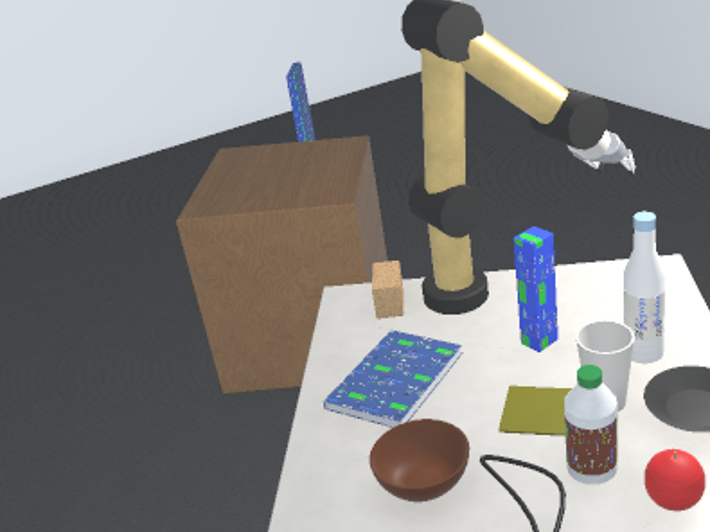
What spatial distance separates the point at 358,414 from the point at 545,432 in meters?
0.267

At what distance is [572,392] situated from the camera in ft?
3.363

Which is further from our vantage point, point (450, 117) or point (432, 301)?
point (432, 301)

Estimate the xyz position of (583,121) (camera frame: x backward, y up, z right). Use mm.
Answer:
(-1274, 221, 348)

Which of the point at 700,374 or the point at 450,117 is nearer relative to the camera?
the point at 700,374

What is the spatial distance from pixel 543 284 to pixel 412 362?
231mm

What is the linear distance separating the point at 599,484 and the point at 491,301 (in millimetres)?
459

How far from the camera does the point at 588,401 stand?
3.294 ft

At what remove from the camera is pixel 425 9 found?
1.236 metres

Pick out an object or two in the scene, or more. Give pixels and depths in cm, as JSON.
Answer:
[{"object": "bottle", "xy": [590, 428], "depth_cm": 100.9}, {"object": "cup", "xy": [608, 362], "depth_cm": 110.1}, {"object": "tile", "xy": [534, 410], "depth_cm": 118.5}]

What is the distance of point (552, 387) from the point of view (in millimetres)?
1227

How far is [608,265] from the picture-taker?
149.1cm

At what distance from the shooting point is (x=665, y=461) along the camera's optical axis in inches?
38.35

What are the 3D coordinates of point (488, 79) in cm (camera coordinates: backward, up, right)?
(-127.2, 28.0, 20.0)

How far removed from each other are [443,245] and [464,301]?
10.1 centimetres

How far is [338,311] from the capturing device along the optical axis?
149.9cm

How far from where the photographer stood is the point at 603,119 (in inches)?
50.93
